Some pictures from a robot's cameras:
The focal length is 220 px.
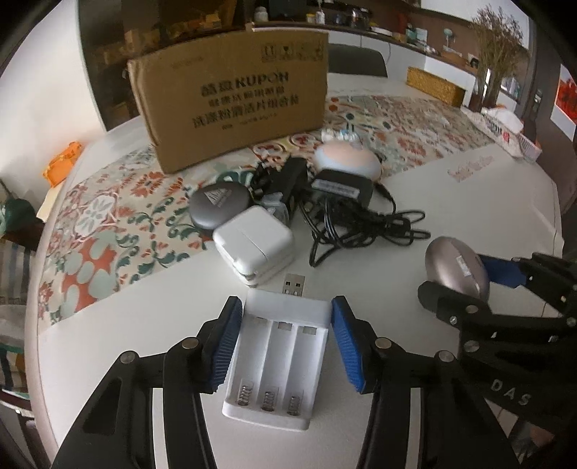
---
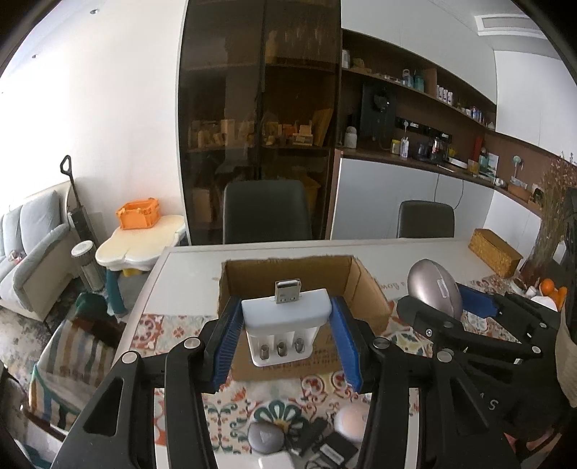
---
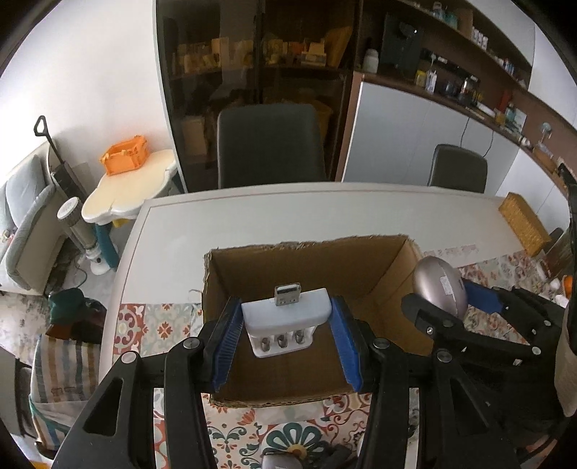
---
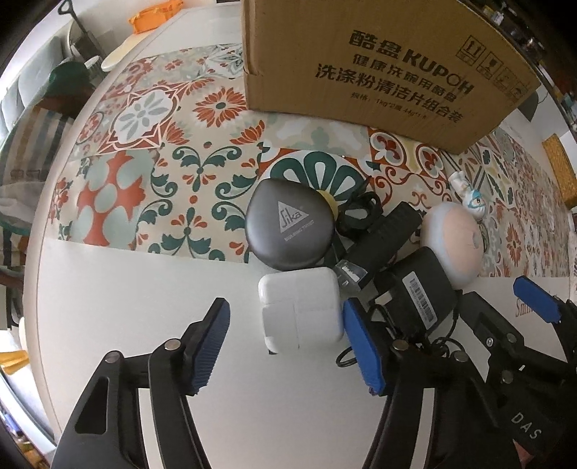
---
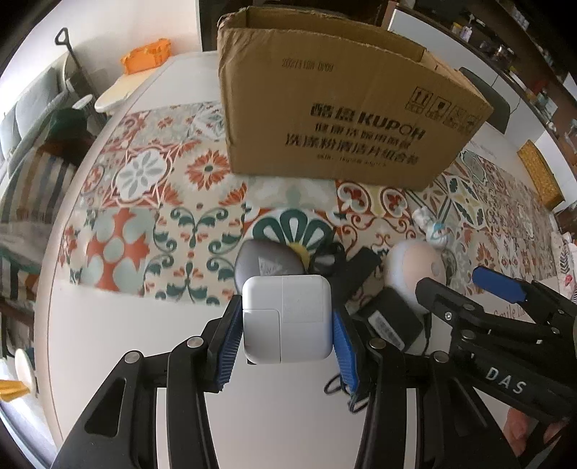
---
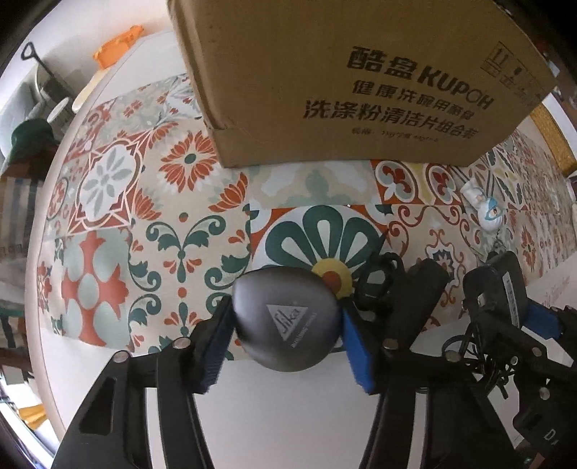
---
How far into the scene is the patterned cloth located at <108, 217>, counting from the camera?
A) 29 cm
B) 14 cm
B

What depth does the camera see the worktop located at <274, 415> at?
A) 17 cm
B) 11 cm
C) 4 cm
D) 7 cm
B

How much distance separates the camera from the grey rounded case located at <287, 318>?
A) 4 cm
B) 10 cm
B

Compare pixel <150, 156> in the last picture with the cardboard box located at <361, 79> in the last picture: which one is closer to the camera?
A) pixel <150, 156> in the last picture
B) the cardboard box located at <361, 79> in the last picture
B

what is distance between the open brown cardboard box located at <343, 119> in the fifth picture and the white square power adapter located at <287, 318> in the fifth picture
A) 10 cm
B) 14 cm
B

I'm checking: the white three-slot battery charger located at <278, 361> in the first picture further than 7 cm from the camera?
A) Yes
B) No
A

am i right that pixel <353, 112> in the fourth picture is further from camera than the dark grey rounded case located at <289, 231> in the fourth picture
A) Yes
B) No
A

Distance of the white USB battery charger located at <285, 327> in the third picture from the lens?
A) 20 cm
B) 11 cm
B

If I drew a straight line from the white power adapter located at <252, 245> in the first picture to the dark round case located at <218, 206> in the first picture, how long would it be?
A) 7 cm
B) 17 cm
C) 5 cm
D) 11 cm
C

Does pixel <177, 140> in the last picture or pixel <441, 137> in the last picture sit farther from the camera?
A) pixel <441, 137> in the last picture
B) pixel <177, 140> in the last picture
B

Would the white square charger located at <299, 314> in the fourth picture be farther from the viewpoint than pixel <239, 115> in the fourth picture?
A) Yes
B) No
B

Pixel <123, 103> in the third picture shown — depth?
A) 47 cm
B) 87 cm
B

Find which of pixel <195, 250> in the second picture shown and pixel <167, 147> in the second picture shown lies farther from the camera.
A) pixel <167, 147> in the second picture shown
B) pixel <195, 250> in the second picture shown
A

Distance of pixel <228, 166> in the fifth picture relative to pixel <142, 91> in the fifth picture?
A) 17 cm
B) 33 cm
B

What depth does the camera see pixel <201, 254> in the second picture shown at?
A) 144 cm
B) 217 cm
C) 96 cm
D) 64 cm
D

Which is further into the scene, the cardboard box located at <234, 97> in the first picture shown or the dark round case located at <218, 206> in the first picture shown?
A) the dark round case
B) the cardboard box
B

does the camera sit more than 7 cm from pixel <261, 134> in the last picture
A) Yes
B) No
A

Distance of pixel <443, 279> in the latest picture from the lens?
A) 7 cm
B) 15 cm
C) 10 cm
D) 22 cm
C

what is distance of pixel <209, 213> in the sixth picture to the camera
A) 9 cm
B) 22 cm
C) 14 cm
C

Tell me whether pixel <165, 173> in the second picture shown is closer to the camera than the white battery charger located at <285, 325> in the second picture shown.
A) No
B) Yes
A

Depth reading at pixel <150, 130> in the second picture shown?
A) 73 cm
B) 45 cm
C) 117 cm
C

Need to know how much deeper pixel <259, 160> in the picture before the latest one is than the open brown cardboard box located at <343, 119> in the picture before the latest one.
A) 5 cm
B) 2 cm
A

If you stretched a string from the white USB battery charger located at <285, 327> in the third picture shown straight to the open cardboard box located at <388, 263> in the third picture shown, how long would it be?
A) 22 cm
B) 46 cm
A

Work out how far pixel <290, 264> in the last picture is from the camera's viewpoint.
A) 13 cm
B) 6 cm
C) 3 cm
A

